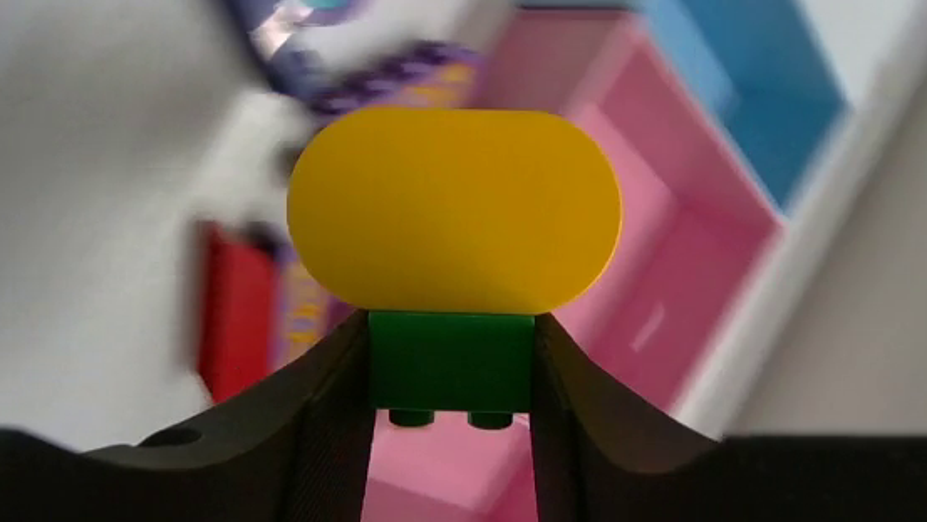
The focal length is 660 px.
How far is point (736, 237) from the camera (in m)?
0.356
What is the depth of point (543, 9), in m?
0.277
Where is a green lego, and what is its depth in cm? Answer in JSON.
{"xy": [435, 361], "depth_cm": 12.5}
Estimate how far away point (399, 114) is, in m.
0.120
